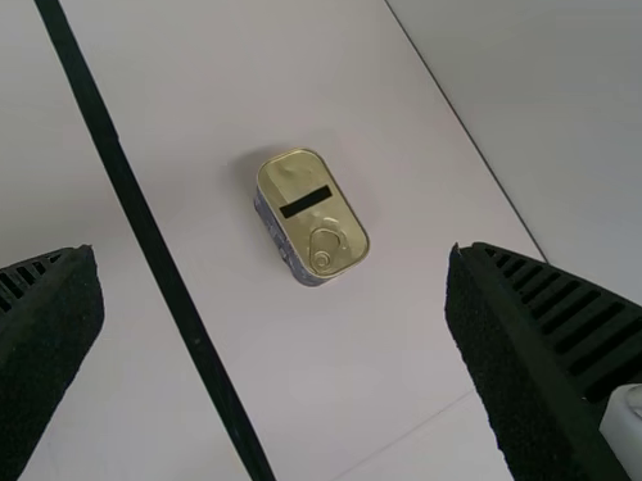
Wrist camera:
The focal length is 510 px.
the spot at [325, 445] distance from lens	37.8 cm
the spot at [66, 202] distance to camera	38.3 cm
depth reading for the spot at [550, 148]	42.7 cm
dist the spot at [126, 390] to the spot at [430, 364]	23.5 cm
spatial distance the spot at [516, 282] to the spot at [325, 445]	31.7 cm
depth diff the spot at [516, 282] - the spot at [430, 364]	-31.9 cm
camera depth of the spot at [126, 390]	35.5 cm
